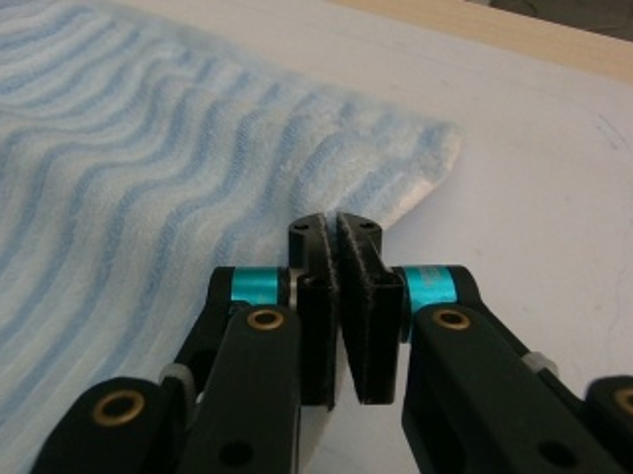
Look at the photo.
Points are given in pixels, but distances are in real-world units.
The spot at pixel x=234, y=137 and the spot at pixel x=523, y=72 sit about 15 centimeters from each other.
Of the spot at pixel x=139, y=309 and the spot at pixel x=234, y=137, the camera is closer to the spot at pixel x=139, y=309.
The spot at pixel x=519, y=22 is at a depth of 25 centimeters.
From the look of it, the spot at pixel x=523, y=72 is 21 centimeters from the camera.
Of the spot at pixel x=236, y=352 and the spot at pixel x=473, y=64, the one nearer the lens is the spot at pixel x=236, y=352.
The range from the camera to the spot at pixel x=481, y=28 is 24 centimeters.
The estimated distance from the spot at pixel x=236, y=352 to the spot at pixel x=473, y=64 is 20 centimeters.
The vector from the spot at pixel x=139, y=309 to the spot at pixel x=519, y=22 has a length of 25 centimeters.
